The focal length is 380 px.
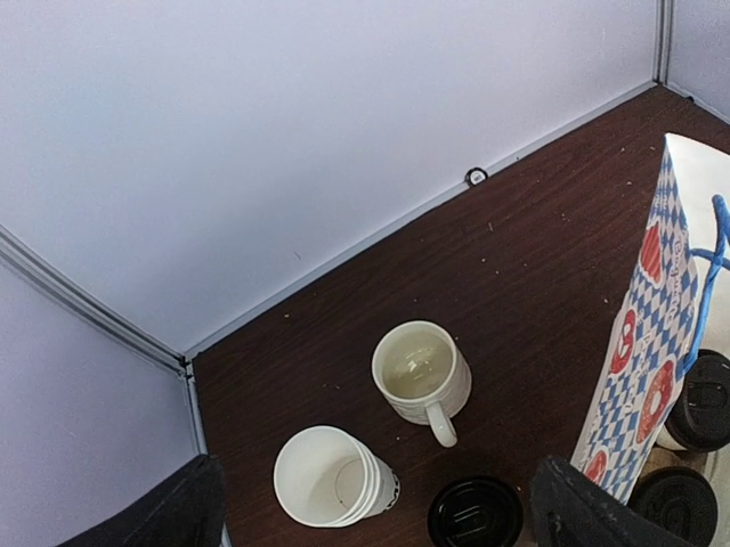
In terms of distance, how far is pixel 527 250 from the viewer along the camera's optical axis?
507 mm

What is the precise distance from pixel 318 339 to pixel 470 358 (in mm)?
220

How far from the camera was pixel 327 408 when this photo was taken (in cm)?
48.2

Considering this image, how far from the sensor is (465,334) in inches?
18.61

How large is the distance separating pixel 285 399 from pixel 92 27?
528 millimetres

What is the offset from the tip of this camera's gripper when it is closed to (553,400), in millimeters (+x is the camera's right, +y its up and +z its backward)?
(201, -78, -296)

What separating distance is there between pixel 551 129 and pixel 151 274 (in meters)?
0.735

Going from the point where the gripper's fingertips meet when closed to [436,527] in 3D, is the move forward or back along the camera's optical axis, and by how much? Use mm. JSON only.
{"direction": "forward", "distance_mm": 213}

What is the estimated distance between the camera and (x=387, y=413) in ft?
1.482

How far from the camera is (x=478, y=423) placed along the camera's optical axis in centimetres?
40.7

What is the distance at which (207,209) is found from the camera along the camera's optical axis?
0.488m

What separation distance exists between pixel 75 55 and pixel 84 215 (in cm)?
21.3

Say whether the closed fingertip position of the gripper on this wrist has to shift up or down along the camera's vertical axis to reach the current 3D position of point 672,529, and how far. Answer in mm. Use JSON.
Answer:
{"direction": "down", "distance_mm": 128}

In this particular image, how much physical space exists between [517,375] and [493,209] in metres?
0.268

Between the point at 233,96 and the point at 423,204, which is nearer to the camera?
the point at 233,96

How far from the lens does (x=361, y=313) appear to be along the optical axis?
0.547 meters

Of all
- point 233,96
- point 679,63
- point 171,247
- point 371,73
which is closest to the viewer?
point 233,96

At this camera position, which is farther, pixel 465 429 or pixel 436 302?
pixel 436 302

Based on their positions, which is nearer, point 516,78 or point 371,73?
point 371,73

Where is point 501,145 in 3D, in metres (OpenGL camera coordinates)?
(0.220, 0.244, -0.615)

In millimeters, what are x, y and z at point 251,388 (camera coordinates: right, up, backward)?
(-185, -154, -540)

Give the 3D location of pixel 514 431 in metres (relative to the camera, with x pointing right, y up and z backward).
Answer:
(0.155, -0.163, -0.387)

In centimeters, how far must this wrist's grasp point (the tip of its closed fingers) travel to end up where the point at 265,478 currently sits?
43.9

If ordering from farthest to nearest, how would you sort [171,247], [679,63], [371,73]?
[679,63] > [171,247] > [371,73]

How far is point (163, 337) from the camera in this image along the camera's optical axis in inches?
23.80

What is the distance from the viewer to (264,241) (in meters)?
0.565

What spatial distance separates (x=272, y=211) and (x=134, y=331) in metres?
0.317
